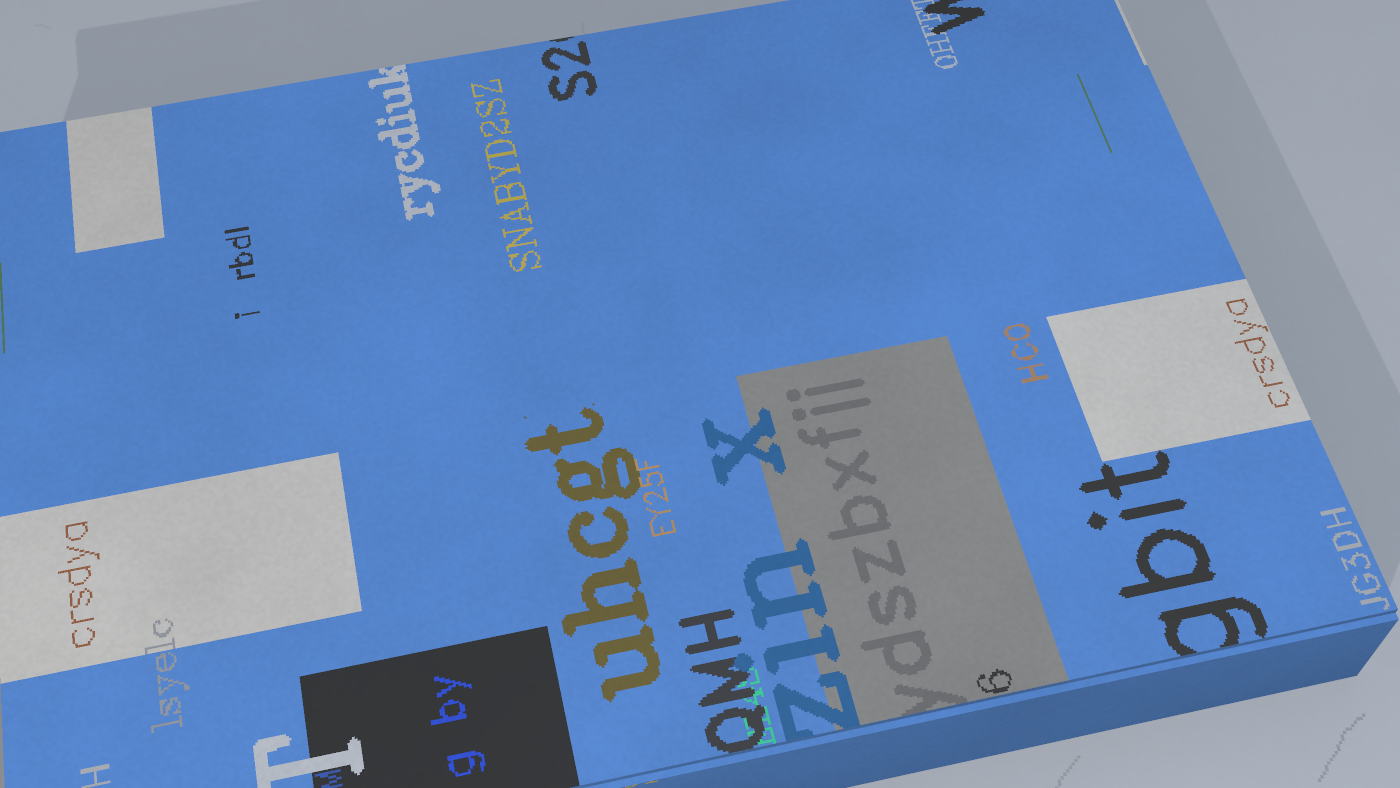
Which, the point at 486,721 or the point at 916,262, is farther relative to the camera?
the point at 916,262

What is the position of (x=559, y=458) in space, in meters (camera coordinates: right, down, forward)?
(-0.019, 0.009, 0.262)

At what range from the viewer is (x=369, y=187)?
0.286 m

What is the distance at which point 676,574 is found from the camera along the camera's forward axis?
0.830ft

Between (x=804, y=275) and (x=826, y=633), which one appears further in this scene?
(x=804, y=275)

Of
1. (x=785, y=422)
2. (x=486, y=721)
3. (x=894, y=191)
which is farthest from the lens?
(x=894, y=191)

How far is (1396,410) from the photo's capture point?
0.290 meters

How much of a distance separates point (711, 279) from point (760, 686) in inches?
2.50

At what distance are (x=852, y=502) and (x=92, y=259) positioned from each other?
0.116 meters

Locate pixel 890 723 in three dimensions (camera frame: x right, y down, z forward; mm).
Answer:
(24, 42, 243)

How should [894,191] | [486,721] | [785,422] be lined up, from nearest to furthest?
[486,721] → [785,422] → [894,191]

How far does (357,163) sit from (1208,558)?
0.447 ft

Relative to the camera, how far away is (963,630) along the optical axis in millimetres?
249

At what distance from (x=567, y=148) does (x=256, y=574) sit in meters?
0.081

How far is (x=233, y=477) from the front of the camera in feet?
0.854

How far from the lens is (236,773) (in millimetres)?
238

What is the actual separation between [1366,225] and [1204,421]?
6.4 centimetres

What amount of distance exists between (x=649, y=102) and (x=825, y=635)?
0.304 ft

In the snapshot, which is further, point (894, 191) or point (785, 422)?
point (894, 191)

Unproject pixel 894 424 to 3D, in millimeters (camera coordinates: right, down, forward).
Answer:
(27, 4, 265)

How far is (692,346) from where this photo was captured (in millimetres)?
272

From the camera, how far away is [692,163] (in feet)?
0.948

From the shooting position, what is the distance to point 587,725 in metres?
0.242
